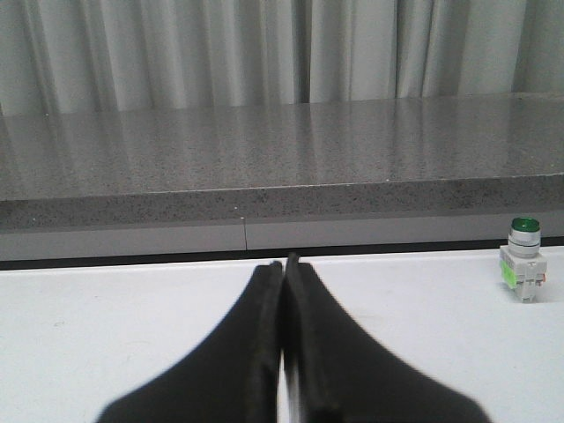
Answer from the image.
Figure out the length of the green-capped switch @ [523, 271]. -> 3.4 inches
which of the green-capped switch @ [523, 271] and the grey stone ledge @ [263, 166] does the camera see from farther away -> the grey stone ledge
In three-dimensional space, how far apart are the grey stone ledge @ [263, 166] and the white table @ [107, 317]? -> 10.4 inches
